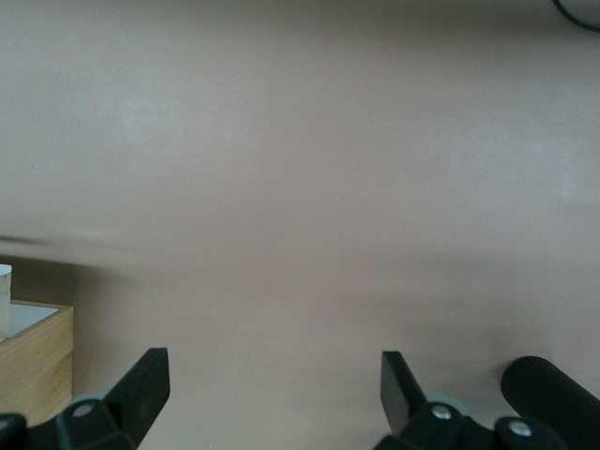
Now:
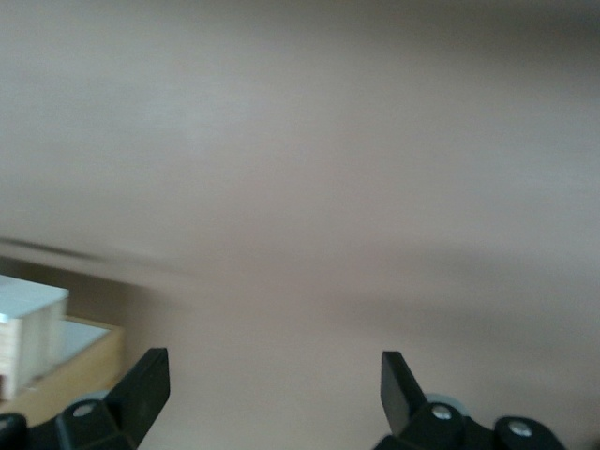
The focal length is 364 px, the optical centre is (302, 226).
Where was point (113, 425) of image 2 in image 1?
on the gripper
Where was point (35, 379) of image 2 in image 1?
out of view
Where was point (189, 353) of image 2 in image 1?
[140, 326]
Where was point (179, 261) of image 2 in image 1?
[124, 239]
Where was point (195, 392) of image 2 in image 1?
hidden
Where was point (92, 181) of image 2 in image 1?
[33, 169]
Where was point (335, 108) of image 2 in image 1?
[256, 90]
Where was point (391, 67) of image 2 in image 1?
[303, 52]
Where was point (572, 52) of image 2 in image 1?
[452, 35]
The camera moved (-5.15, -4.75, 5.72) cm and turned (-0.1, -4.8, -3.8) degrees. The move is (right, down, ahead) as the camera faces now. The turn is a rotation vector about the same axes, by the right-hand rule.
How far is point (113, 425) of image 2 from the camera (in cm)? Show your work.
Same point in image 1: it moves with the camera, so can't triangulate
Estimated depth ~ 10.4 cm
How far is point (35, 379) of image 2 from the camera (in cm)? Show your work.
Same point in image 1: out of view, so can't triangulate
Estimated depth ~ 40.8 cm
